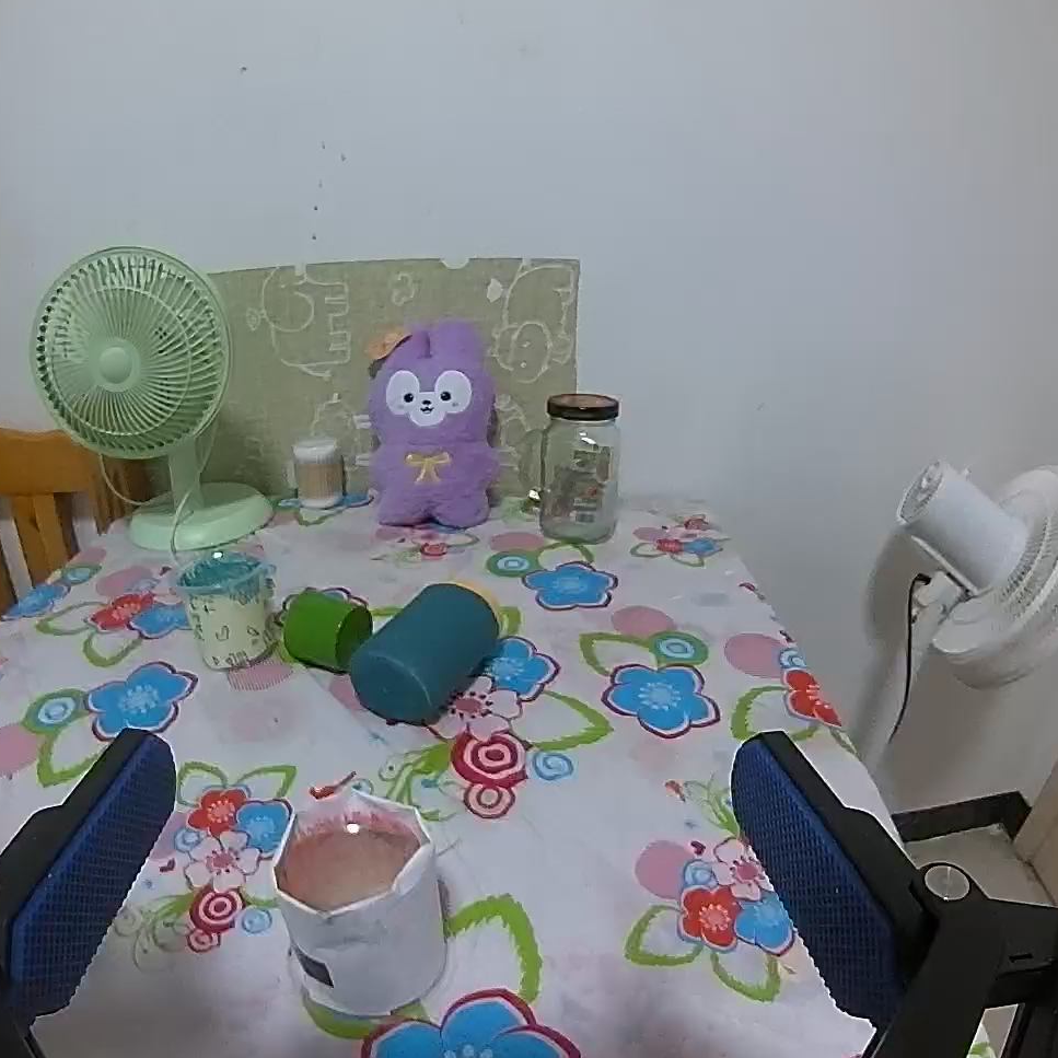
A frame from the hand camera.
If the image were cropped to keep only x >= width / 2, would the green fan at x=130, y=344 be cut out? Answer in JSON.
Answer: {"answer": "yes"}
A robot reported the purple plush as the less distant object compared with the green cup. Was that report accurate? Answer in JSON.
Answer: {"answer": "no"}
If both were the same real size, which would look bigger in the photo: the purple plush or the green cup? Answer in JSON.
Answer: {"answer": "the green cup"}
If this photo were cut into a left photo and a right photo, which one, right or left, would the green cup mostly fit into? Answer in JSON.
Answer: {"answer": "left"}
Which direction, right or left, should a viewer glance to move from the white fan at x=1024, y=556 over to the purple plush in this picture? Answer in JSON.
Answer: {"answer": "left"}
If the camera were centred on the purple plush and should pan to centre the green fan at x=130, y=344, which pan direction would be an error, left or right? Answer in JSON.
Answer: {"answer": "right"}
